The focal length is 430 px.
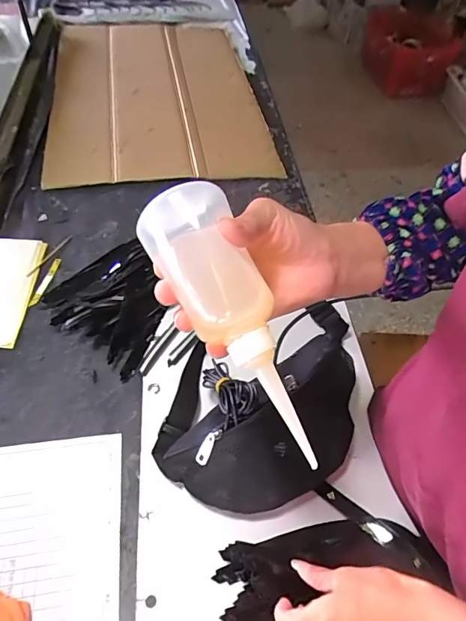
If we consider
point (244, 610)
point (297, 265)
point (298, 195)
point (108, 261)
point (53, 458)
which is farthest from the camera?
point (298, 195)

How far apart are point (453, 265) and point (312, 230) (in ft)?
0.449

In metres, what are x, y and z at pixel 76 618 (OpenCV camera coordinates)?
(-0.156, 0.307, 0.431)

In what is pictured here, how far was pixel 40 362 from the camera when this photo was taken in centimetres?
60.8

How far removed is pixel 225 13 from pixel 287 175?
3.016 ft

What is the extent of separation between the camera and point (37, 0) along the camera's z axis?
6.568 feet

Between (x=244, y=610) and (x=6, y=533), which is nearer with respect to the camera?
(x=244, y=610)

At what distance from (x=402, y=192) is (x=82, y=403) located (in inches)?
99.59

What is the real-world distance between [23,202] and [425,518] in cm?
83.5

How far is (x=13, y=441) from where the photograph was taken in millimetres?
537

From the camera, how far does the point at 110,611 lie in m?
0.433

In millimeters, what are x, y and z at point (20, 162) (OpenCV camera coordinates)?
(-464, -323, 945)

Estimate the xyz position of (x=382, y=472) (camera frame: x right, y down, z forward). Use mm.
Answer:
(180, 195, 521)

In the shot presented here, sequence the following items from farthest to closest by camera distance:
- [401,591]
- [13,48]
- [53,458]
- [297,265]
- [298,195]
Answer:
[13,48], [298,195], [53,458], [401,591], [297,265]

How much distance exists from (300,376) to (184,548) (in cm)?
22.8

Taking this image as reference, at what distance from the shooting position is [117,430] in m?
0.557

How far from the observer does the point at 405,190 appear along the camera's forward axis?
2.632m

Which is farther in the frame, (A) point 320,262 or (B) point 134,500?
(B) point 134,500

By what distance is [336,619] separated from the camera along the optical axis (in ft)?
1.195

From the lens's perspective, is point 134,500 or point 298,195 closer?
point 134,500

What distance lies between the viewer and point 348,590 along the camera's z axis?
1.234ft

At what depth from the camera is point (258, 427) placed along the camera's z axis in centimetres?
45.4

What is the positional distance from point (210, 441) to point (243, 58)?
1.183 metres
